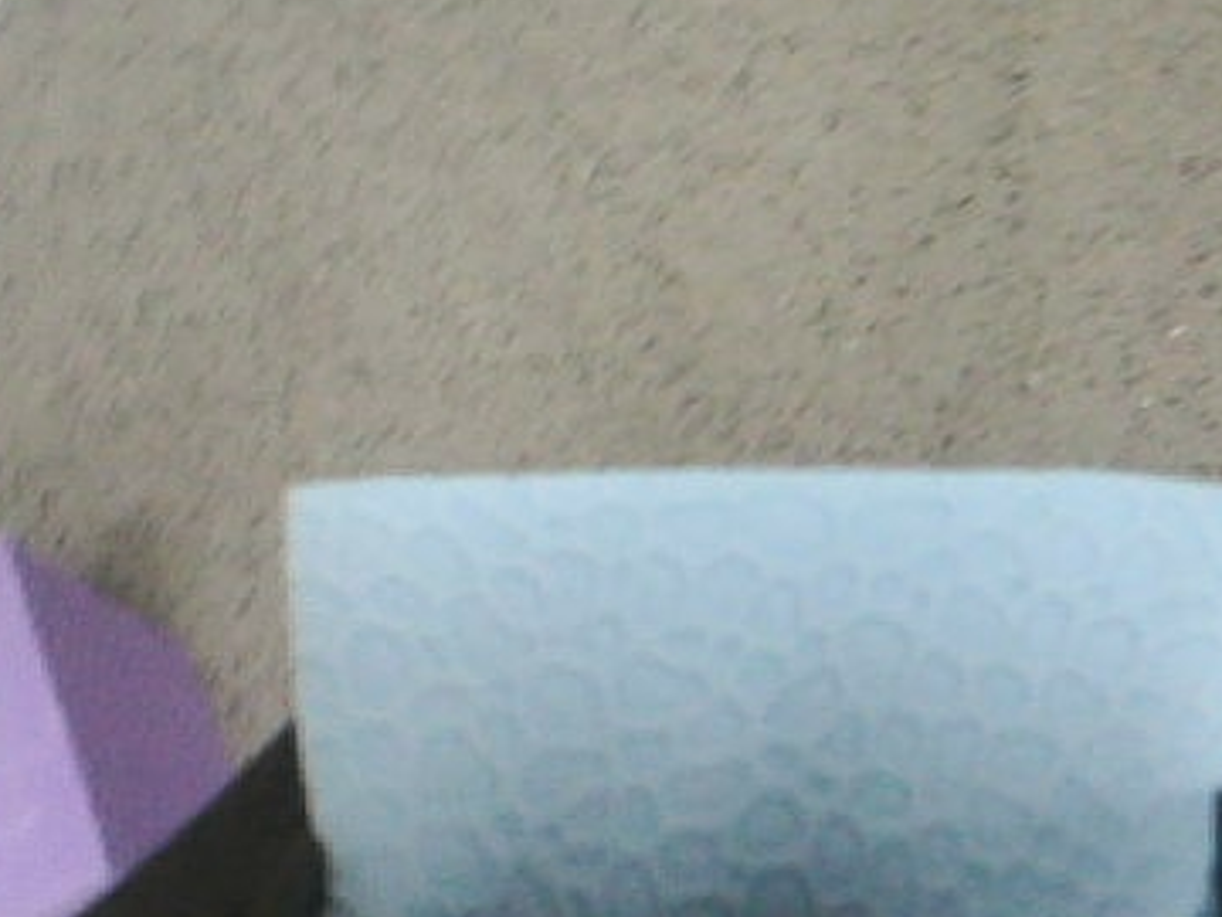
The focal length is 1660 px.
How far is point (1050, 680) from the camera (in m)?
0.094
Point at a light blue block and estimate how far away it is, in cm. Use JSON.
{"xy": [762, 810], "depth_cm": 9.2}
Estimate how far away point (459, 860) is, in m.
0.092
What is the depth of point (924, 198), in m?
0.329
